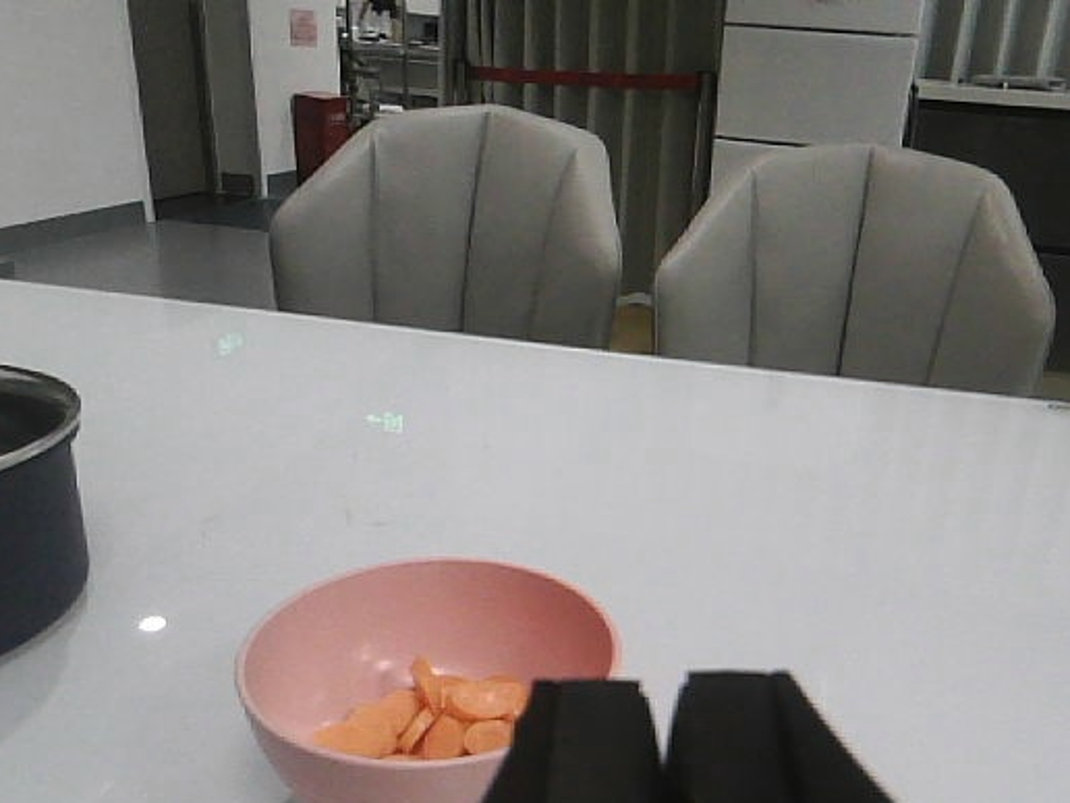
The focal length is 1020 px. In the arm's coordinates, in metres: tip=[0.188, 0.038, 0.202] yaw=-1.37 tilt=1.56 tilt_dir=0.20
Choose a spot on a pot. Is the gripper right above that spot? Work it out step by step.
Pot: pixel (34, 540)
Going straight down, the gripper lands: below the image
Error right in the image ≈ -0.264 m
Error up in the image ≈ 0.307 m
Image right, in the arm's axes = (cos(yaw), sin(yaw)) = (cos(-1.37), sin(-1.37)) = (0.199, -0.980)
Image up, in the arm's axes = (-sin(yaw), cos(yaw)) = (0.980, 0.199)
Move = error right · image right + error up · image up = -0.264 · (0.199, -0.980) + 0.307 · (0.980, 0.199) = (0.248, 0.320) m
Target = tip + move = (0.188, 0.038) + (0.248, 0.320) = (0.436, 0.358) m
Distance to move = √(0.248² + 0.320²) = 0.405 m
Lined up (within 0.02 m)? 0.405 ≥ 0.02, so no
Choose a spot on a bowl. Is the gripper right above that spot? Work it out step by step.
Bowl: pixel (334, 648)
Going straight down, the gripper lands: below the image
Error right in the image ≈ -0.125 m
Error up in the image ≈ 0.263 m
Image right, in the arm's axes = (cos(yaw), sin(yaw)) = (cos(-1.37), sin(-1.37)) = (0.199, -0.980)
Image up, in the arm's axes = (-sin(yaw), cos(yaw)) = (0.980, 0.199)
Move = error right · image right + error up · image up = -0.125 · (0.199, -0.980) + 0.263 · (0.980, 0.199) = (0.233, 0.175) m
Target = tip + move = (0.188, 0.038) + (0.233, 0.175) = (0.421, 0.213) m
Distance to move = √(0.233² + 0.175²) = 0.291 m
Lined up (within 0.02 m)? 0.291 ≥ 0.02, so no
